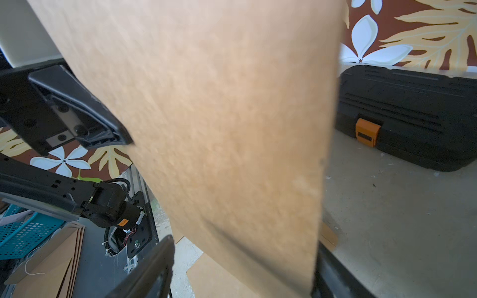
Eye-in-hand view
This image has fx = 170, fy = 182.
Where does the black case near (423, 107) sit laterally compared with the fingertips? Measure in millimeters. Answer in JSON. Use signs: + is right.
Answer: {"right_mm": 299}
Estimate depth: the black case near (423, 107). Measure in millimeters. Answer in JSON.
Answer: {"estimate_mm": 271}
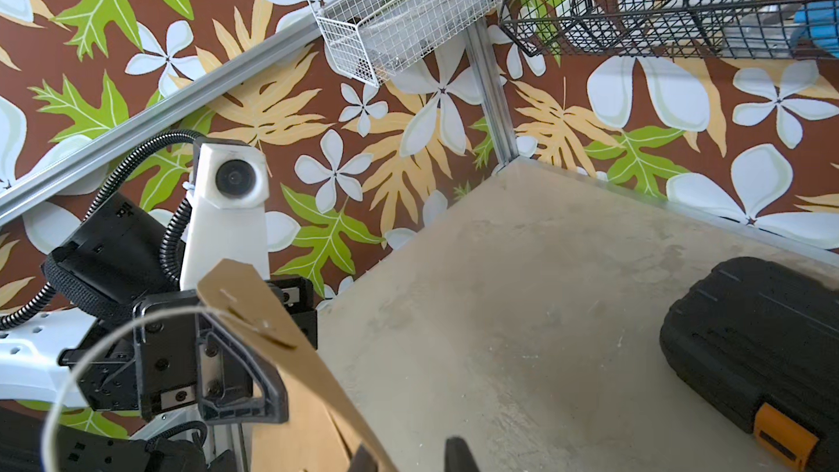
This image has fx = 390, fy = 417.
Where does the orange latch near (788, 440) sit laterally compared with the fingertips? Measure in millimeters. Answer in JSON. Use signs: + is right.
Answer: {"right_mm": 310}
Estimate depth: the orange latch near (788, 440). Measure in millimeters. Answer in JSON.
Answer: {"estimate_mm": 320}
